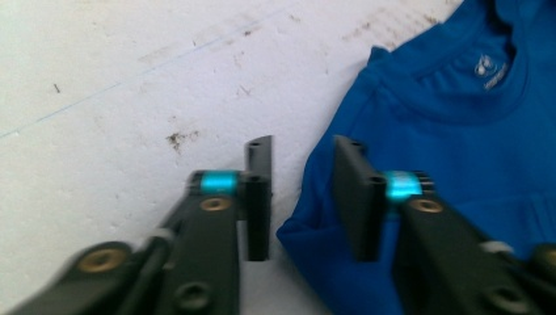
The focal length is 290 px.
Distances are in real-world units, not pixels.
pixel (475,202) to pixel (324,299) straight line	8.4 cm
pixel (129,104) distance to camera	12.6 cm
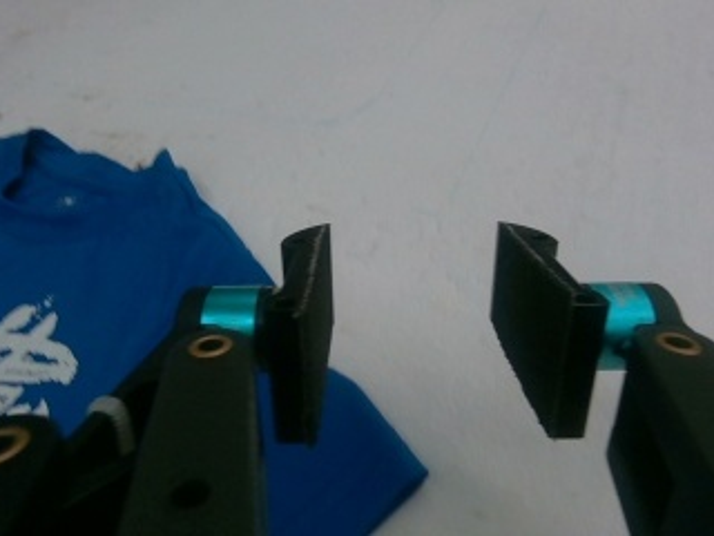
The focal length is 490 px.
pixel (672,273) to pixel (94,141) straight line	33.7 cm
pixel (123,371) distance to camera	19.3 cm
